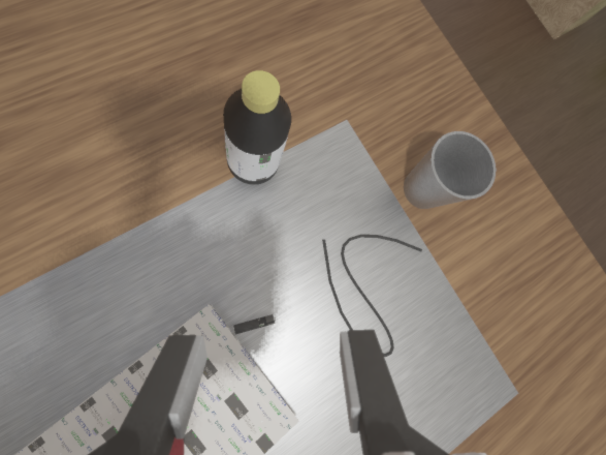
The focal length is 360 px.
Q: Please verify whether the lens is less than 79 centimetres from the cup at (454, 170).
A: yes
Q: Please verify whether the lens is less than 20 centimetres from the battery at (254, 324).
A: no
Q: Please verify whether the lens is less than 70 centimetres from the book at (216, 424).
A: yes
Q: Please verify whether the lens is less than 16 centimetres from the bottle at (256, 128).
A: no
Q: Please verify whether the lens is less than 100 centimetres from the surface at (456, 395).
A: yes
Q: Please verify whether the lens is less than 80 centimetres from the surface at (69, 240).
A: yes
